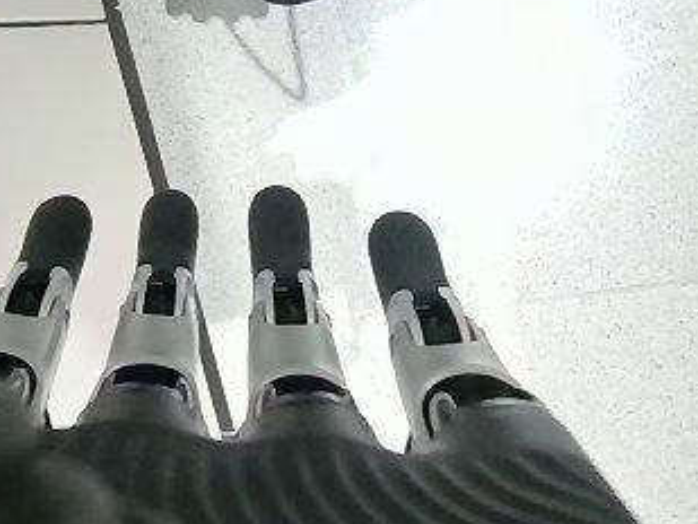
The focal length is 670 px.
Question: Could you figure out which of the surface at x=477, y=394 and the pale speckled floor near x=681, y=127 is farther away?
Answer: pale speckled floor near x=681, y=127

